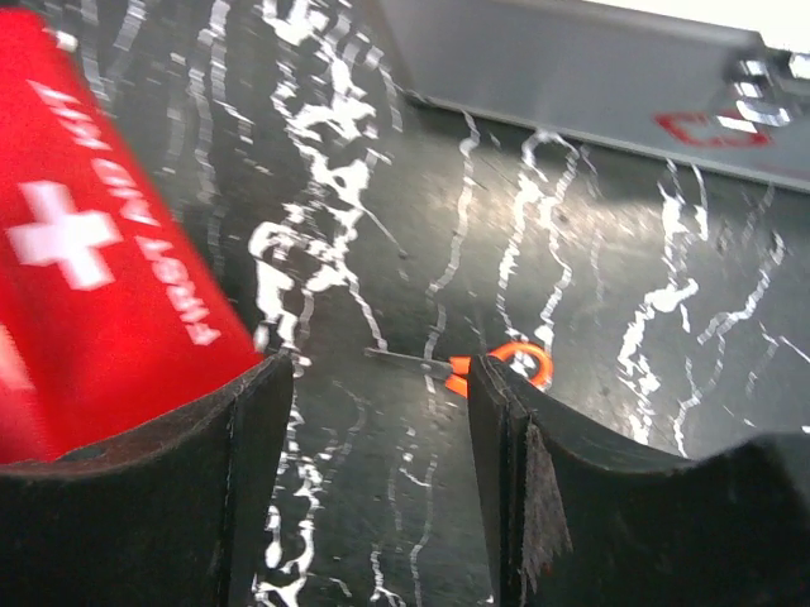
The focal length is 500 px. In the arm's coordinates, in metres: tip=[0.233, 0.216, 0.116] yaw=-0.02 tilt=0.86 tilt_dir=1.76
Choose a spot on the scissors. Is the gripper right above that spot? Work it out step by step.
Scissors: at (453, 372)
Going straight down, the gripper lands at: (431, 333)
Gap right in the image ≈ 0.010 m
Gap up in the image ≈ -0.020 m
Image right, in the arm's axes = (cos(yaw), sin(yaw)) = (cos(-0.02), sin(-0.02)) = (1.000, -0.020)
Image up, in the arm's axes = (-sin(yaw), cos(yaw)) = (0.020, 1.000)
Move = gap right × image right + gap up × image up = 0.010 × (1.000, -0.020) + (-0.020) × (0.020, 1.000) = (0.010, -0.020) m
New position = tip + move = (0.233, 0.216) + (0.010, -0.020) = (0.243, 0.196) m
Distance to move = √(0.010² + (-0.020)²) = 0.022 m
Lined up (within 0.02 m)? 0.022 ≥ 0.02, so no
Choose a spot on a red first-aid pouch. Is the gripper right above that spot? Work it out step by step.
Red first-aid pouch: at (119, 329)
Going straight down, the gripper lands at: (431, 333)
Gap right in the image ≈ -0.091 m
Gap up in the image ≈ 0.009 m
Image right, in the arm's axes = (cos(yaw), sin(yaw)) = (cos(-0.02), sin(-0.02)) = (1.000, -0.020)
Image up, in the arm's axes = (-sin(yaw), cos(yaw)) = (0.020, 1.000)
Move = gap right × image right + gap up × image up = -0.091 × (1.000, -0.020) + 0.009 × (0.020, 1.000) = (-0.091, 0.011) m
New position = tip + move = (0.233, 0.216) + (-0.091, 0.011) = (0.142, 0.227) m
Distance to move = √((-0.091)² + 0.011²) = 0.092 m
Lined up (within 0.02 m)? 0.092 ≥ 0.02, so no
